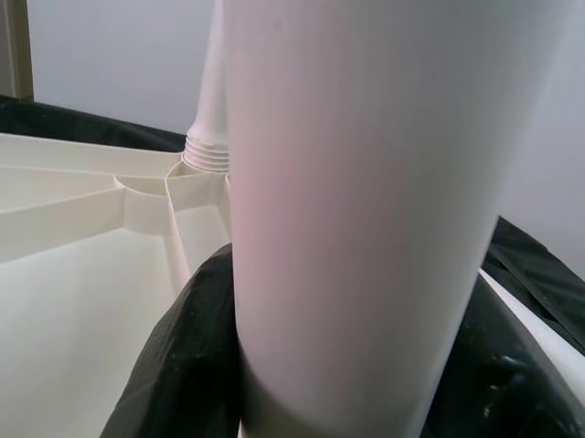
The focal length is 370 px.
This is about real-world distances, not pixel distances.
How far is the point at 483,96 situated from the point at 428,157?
0.033ft

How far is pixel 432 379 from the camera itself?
0.193ft

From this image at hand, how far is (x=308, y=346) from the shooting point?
53 mm

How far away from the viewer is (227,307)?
62 millimetres

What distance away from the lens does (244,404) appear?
0.063 m

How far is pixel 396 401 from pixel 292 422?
16mm

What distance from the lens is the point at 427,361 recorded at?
2.19 inches

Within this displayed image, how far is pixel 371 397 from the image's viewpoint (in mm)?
55

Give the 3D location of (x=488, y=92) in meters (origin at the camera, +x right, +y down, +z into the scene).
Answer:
(0.025, -0.016, 0.047)

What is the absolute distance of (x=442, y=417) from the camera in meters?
0.060

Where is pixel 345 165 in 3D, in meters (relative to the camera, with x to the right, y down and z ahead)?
(0.007, -0.007, 0.050)

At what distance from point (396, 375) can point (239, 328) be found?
2.5cm

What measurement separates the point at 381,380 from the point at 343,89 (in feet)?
0.136

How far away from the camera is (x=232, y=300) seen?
0.210 ft

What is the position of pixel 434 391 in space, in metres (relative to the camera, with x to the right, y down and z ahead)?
(0.023, 0.029, 0.061)

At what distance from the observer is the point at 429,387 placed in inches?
2.32

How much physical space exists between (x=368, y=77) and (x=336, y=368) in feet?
0.132

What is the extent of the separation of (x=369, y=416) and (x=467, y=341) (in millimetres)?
19
